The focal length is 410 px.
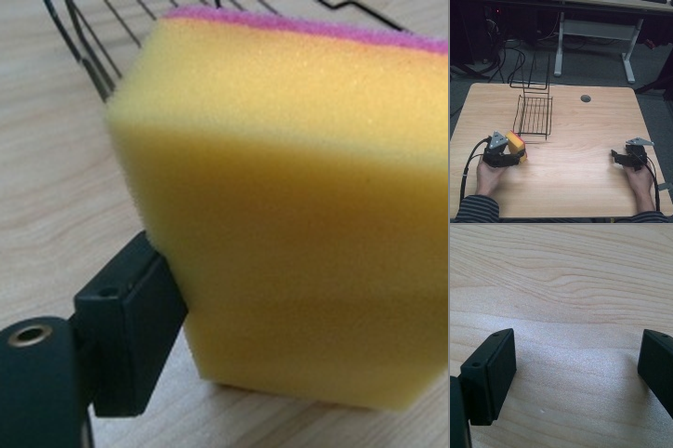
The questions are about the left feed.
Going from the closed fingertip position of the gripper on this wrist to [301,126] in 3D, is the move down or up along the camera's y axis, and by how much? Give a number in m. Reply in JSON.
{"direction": "up", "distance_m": 0.017}

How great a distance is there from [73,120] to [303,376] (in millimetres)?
200

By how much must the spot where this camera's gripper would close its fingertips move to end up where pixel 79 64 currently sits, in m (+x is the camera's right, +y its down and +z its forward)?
(-0.119, -0.110, 0.166)

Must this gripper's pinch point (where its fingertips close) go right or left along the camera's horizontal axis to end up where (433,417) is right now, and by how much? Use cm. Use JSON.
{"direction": "right", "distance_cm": 4.7}

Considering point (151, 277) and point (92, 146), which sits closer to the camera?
point (151, 277)

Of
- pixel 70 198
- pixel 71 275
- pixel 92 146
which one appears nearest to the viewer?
pixel 71 275

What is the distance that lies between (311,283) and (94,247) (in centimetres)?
14.1

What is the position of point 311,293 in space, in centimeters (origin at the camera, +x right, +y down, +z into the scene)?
(1.5, 1.2, 6.8)

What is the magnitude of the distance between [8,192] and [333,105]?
19.9 cm

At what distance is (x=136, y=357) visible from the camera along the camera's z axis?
0.069m

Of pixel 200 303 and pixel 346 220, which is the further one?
pixel 200 303

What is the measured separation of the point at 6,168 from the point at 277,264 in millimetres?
197

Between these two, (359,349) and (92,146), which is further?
(92,146)

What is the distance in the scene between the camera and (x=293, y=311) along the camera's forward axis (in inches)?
2.90

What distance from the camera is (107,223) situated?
19.5 centimetres

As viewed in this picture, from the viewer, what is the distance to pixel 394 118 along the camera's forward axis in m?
0.044

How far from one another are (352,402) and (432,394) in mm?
44

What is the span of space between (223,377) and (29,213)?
0.127m

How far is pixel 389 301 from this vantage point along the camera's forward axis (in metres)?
0.063

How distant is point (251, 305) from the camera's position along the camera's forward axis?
7.6cm

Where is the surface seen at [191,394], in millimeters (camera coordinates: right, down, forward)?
(-11, 61, 146)

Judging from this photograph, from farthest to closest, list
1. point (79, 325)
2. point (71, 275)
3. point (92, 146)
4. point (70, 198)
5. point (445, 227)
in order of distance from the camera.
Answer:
point (92, 146) > point (70, 198) > point (71, 275) > point (79, 325) > point (445, 227)

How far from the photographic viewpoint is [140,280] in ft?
0.225

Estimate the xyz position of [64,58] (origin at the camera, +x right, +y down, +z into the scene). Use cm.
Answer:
(-10.2, -10.8, 28.0)

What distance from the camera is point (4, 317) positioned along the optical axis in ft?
0.554

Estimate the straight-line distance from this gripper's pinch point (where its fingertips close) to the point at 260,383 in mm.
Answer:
44

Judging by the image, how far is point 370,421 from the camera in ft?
0.444
